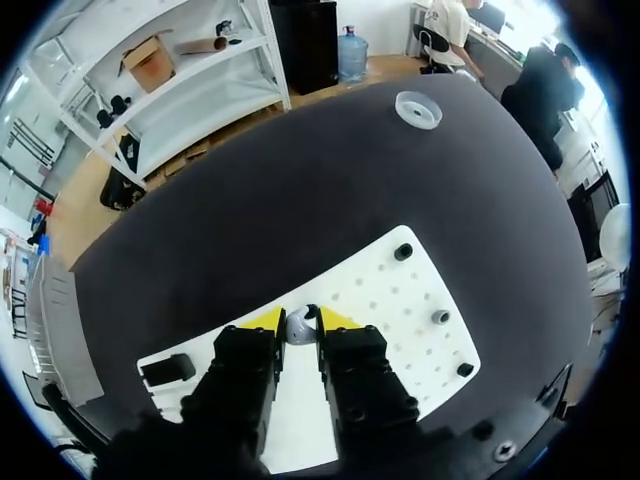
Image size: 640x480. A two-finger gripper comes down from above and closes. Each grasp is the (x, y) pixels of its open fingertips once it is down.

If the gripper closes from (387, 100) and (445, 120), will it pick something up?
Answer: Yes

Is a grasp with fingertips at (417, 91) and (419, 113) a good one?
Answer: Yes

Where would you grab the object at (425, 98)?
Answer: [[391, 97], [444, 118]]

